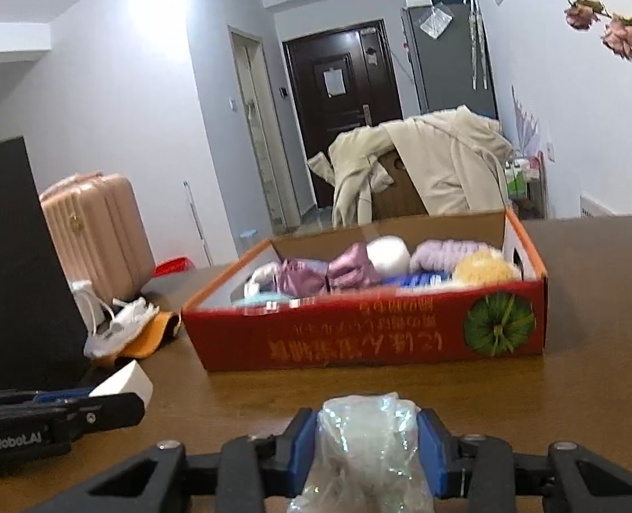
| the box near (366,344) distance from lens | 34.4cm |
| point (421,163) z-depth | 116.2cm |
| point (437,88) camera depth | 285.6cm |
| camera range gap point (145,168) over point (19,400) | 281.2cm |
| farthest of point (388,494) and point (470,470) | Point (388,494) |
